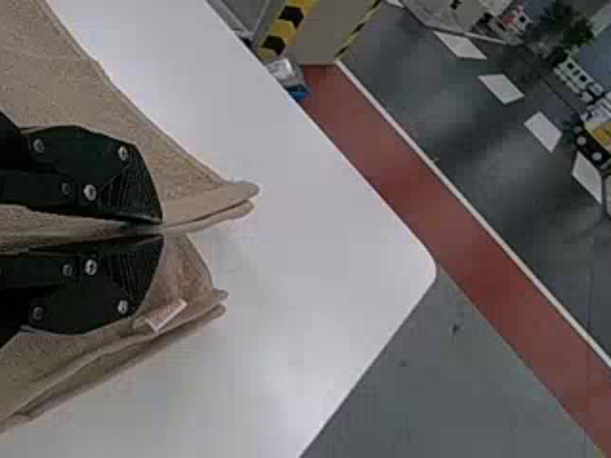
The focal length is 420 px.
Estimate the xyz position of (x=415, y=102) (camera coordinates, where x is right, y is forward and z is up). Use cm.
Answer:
(97.8, 369.1, 113.2)

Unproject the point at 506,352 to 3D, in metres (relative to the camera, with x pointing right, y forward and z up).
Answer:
(1.014, 2.086, -0.621)

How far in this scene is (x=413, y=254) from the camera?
51.5 cm

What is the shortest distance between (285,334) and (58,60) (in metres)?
0.305

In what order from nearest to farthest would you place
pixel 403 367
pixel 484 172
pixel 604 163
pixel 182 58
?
pixel 182 58 < pixel 403 367 < pixel 484 172 < pixel 604 163

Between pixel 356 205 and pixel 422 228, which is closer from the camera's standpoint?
pixel 356 205

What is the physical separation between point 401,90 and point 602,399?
268.5 cm

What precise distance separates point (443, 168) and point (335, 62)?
1.179m

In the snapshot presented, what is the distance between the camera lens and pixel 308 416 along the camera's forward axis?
30.2 centimetres

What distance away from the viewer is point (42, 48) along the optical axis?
35.2 centimetres

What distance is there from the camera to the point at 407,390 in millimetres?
1547

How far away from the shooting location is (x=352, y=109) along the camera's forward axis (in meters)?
2.832

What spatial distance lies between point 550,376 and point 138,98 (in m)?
2.485

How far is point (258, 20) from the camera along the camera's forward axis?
232.2cm

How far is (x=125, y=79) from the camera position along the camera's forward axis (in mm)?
406

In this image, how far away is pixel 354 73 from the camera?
3.262 m

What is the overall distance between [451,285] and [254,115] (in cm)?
192.0

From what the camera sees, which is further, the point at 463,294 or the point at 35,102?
the point at 463,294

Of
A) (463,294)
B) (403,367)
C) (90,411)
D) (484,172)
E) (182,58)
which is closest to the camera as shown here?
(90,411)

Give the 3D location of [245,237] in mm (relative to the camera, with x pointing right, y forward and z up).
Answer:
(-54, 372, -8)

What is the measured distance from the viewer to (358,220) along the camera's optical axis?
49.1 cm

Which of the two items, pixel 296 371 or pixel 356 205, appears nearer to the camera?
pixel 296 371

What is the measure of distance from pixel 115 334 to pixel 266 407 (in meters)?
0.113
